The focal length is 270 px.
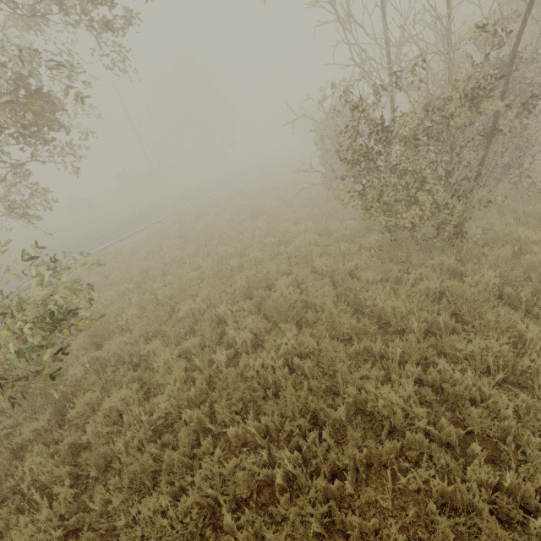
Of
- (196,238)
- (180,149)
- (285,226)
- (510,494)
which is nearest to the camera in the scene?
(510,494)

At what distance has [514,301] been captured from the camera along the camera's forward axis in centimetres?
484

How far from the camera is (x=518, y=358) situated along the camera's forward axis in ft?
11.9

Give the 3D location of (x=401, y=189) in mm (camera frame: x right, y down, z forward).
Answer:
(2804, -1734, 5809)

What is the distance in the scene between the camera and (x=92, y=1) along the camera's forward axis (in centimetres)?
465

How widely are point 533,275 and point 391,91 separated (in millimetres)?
5086

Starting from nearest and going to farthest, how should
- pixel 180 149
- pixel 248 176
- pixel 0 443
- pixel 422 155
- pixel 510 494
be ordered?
pixel 510 494, pixel 0 443, pixel 422 155, pixel 248 176, pixel 180 149

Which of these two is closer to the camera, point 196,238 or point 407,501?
point 407,501

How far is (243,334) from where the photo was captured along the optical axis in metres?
5.24

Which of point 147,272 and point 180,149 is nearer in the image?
point 147,272

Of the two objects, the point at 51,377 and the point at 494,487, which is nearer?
the point at 494,487

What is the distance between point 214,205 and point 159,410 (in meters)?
15.4

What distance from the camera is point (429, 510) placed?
2.65 m

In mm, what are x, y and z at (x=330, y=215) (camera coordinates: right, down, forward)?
(2367, -2199, 10742)

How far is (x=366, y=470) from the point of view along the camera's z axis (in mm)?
3154

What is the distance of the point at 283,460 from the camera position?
10.8ft

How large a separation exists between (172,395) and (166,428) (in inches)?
18.6

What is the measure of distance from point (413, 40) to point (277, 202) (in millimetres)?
8972

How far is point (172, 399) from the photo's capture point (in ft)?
13.2

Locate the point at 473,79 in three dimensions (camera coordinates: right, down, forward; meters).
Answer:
(5.11, -4.79, 6.79)

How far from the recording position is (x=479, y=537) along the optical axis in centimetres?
223
